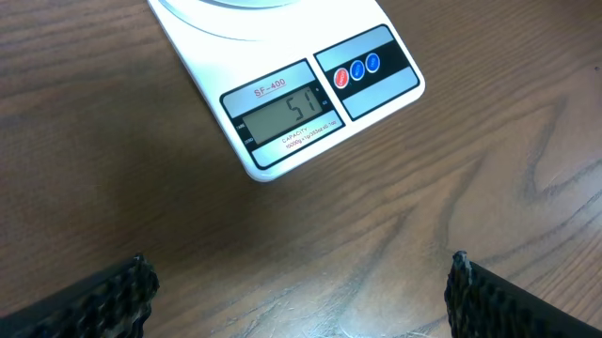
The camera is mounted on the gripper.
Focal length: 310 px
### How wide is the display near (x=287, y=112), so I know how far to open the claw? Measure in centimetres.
About 2.0 cm.

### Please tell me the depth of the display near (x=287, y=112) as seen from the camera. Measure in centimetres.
About 20.2 cm.

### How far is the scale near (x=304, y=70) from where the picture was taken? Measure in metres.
About 0.210 m.

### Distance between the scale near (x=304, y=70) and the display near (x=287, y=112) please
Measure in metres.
About 0.033 m.

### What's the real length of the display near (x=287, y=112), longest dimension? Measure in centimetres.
About 5.0 cm.

